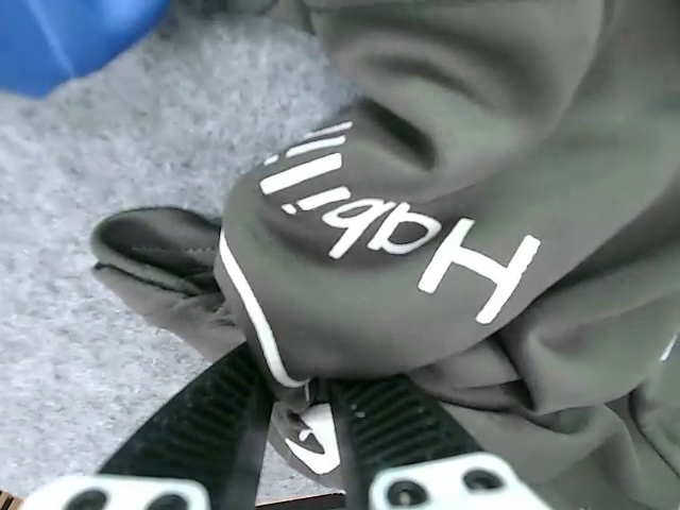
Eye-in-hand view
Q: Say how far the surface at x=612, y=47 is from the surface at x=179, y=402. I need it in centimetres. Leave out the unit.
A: 11
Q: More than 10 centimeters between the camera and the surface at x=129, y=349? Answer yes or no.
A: yes
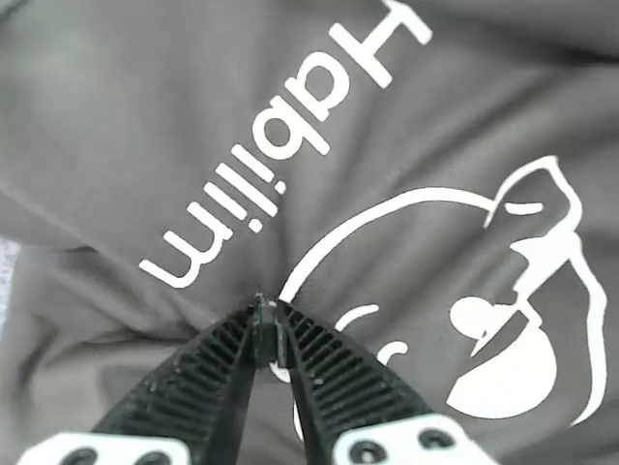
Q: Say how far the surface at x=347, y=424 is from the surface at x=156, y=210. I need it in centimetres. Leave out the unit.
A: 7
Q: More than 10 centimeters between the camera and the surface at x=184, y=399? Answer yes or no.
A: no
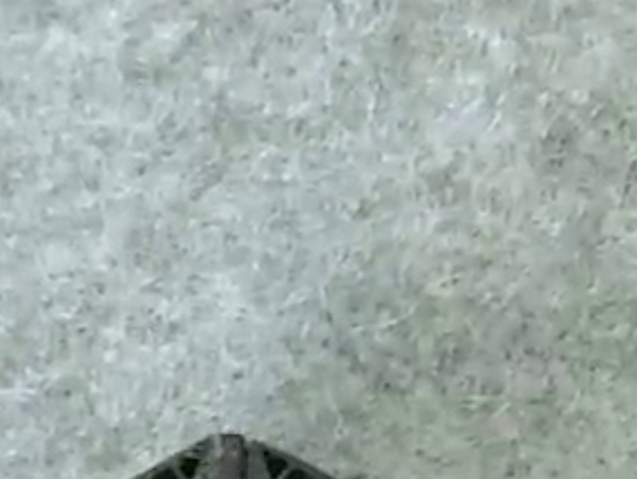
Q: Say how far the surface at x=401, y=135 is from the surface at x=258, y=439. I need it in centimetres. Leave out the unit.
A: 5
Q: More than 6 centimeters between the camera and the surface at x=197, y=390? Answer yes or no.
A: yes
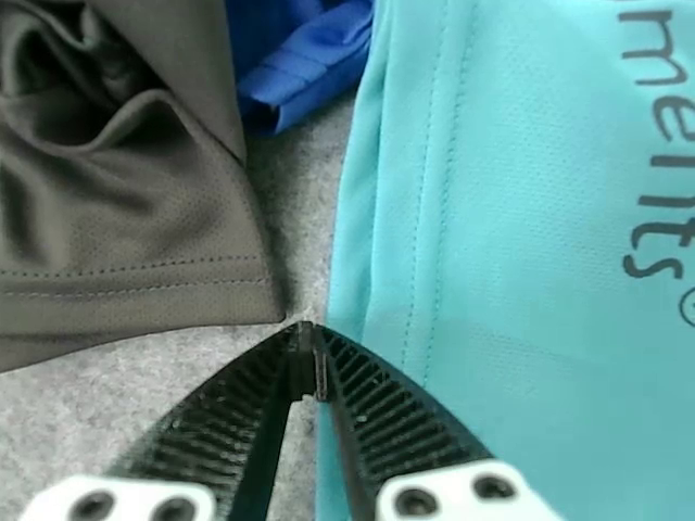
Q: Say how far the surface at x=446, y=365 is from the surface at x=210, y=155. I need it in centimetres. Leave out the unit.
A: 8
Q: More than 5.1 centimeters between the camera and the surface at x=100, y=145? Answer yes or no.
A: yes
